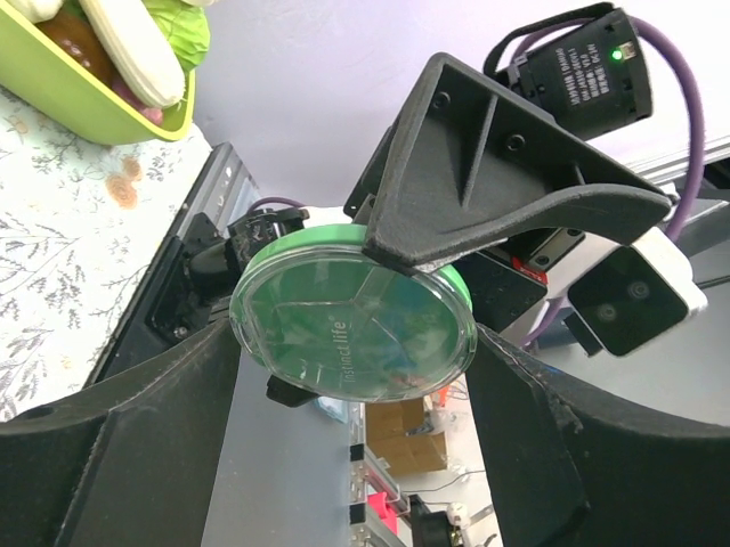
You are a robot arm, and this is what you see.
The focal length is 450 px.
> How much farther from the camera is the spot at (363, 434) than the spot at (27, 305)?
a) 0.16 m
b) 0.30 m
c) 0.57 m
c) 0.57 m
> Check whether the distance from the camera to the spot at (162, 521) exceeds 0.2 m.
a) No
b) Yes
a) No
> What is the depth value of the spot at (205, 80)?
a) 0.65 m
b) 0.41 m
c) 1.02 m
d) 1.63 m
a) 0.65 m
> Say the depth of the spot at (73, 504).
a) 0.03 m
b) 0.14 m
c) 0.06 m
c) 0.06 m
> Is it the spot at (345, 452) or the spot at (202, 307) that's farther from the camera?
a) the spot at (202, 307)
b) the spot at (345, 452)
b) the spot at (345, 452)
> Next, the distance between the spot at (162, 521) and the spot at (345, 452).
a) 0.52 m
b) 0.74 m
b) 0.74 m
